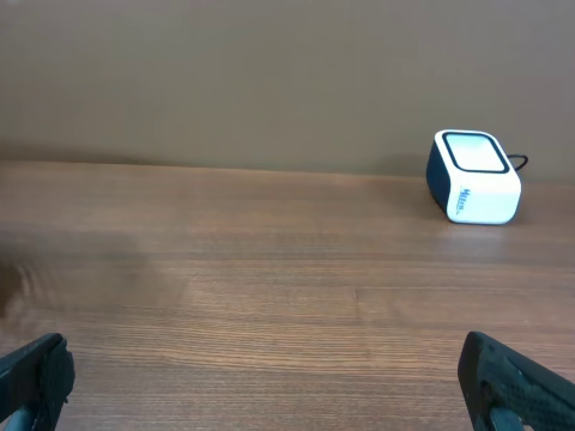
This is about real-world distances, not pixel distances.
So how far is the point at (346, 322) from the point at (156, 163)? -> About 42.8 centimeters
Along the viewing direction, how far away is the point at (227, 150)? -> About 62.0 centimeters
At what distance from the camera does the point at (355, 249) appear? -> About 44.5 centimeters
Determine whether the point at (49, 66) is located at a distance greater than 20 centimeters from the camera. Answer yes or no. -> Yes
